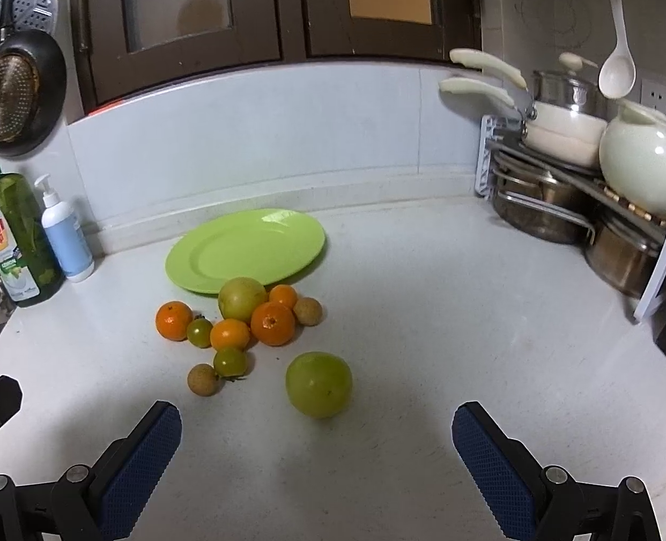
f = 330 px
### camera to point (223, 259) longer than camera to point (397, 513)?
Yes

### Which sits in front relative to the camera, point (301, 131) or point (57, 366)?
Point (57, 366)

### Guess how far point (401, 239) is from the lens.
Roughly 46.1cm

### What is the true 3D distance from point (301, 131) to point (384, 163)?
Roughly 15.6cm

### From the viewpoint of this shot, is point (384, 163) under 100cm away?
Yes

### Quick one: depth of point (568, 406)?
Roughly 21.9cm

